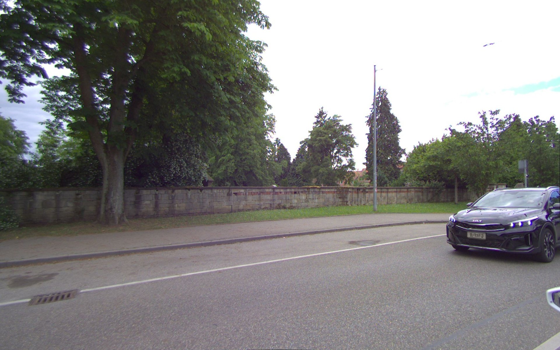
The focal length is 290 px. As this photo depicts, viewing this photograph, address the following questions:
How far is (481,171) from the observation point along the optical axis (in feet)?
60.6

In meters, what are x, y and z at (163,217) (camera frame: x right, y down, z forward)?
(-4.98, 1.63, 12.01)

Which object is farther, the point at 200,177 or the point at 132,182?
the point at 200,177

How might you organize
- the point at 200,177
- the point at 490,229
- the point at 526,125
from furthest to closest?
the point at 526,125 → the point at 200,177 → the point at 490,229

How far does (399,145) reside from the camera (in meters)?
55.5

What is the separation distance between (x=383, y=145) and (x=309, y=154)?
536 inches

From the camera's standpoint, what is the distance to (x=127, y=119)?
39.0ft

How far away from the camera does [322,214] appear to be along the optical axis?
1393cm

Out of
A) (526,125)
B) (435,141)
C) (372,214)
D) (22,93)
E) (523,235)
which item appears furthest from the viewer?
(435,141)

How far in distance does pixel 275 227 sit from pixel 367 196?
12.6m

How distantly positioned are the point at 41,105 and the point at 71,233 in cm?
832

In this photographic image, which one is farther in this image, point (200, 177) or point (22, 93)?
point (200, 177)

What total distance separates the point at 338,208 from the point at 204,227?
883cm

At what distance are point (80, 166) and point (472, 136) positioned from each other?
73.5 feet

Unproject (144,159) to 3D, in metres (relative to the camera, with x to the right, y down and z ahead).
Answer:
(-6.26, -0.76, 13.05)

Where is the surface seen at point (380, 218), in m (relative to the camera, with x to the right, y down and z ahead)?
(4.47, 1.79, 13.01)

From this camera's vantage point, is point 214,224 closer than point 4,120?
Yes

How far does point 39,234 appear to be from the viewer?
8.15 m

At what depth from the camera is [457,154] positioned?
1914 centimetres

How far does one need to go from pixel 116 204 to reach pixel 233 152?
2620 cm

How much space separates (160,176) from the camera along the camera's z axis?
14.0 meters

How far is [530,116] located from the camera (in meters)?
23.9

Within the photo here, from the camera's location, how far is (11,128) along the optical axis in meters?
47.2
